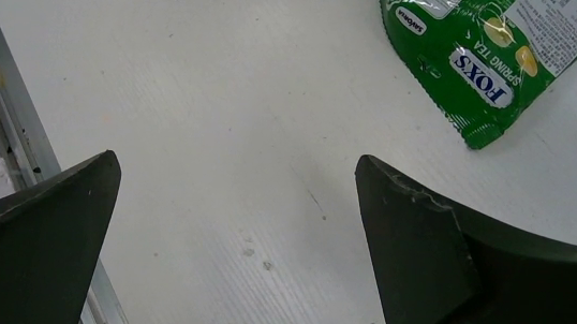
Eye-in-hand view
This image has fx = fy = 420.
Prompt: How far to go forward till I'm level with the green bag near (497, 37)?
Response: about 10.7 cm

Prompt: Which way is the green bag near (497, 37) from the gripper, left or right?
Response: right

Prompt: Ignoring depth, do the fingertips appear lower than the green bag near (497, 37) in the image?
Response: yes

